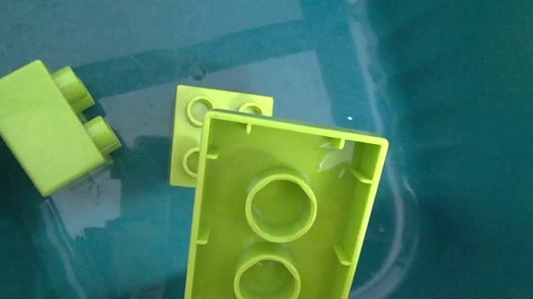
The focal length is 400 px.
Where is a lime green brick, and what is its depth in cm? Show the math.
Location: (35, 105)
Opposite edges: (15, 71), (84, 173)
Apparent size = √((84 − 15)² + (173 − 71)²) = 123 px
Actual size ≈ 3.1 cm
Distance = focal length × actual size / apparent size = 400 × 3.1 / 123 = 10.1 cm
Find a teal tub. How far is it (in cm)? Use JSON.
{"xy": [429, 56], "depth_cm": 13.2}
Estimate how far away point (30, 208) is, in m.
0.13
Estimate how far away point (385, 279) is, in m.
0.16
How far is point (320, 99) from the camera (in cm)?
15.2
